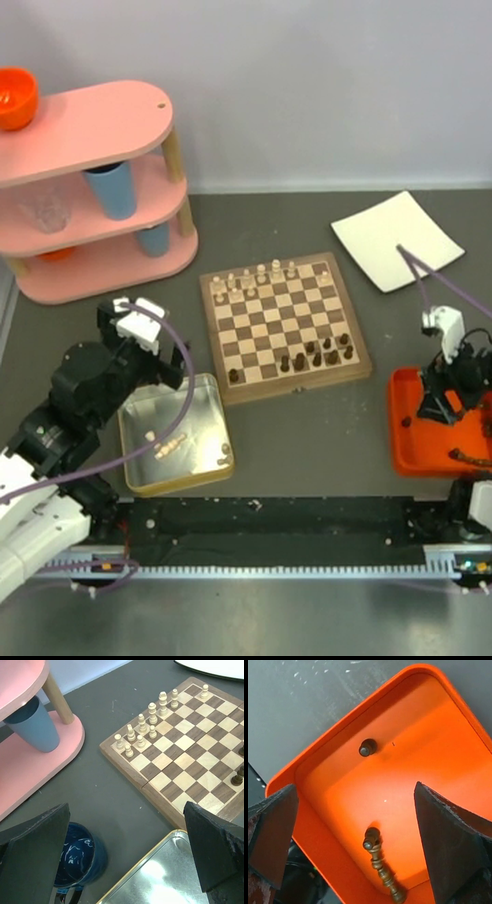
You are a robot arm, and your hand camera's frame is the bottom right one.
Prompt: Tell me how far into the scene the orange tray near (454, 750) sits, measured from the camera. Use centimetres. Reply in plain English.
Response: The image puts the orange tray near (454, 750) at a depth of 22.5 cm.

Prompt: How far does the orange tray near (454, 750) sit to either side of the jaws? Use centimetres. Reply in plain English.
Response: Measured left/right from the fingertips, the orange tray near (454, 750) sits 9.1 cm to the right.

